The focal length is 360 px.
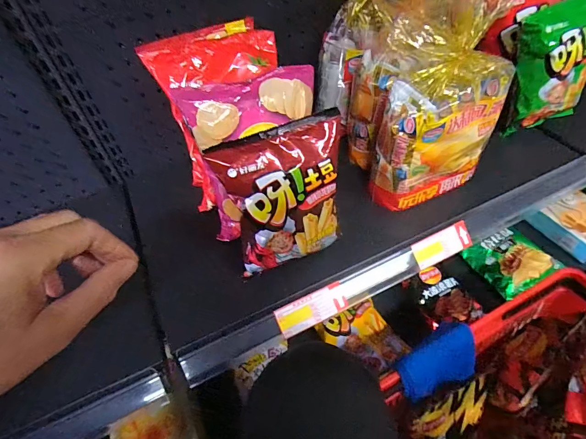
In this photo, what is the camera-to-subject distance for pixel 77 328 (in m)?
0.209

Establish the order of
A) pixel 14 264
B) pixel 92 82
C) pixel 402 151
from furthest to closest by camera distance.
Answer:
pixel 92 82, pixel 402 151, pixel 14 264

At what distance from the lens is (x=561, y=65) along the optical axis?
52.1 centimetres

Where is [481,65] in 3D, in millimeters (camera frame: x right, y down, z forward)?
(218, -178, 410)

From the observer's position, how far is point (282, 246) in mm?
420

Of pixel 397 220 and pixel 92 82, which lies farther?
pixel 397 220

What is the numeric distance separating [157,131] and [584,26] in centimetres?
65.4

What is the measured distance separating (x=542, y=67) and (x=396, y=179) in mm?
285

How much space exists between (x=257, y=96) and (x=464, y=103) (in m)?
0.246

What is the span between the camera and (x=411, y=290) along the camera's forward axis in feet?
2.388

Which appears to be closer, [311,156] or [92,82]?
[311,156]

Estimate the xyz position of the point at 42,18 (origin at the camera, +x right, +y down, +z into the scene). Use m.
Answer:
(-0.300, -0.241, 0.425)

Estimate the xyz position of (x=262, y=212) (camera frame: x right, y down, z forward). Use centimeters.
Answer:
(-3.2, -0.7, 38.3)

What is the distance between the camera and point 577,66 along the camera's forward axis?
528mm

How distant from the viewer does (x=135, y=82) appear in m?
0.521

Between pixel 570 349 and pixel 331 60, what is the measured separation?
0.559 metres

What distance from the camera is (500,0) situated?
0.394 metres

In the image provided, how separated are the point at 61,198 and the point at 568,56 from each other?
2.617 feet

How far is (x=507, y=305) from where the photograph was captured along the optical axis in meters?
0.583

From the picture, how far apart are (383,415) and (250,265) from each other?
1.302 feet

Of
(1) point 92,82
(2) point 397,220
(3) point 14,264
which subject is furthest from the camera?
(2) point 397,220

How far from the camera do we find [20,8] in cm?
40.9

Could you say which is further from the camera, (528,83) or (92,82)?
(528,83)
